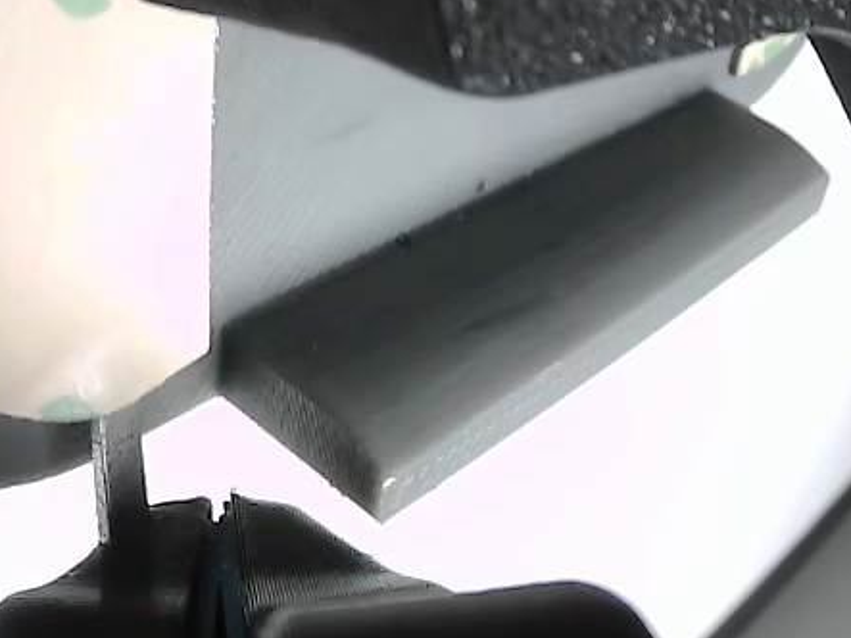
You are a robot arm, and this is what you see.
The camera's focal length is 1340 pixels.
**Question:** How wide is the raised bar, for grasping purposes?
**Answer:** 2.3 cm

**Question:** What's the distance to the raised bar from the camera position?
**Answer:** 13.1 cm

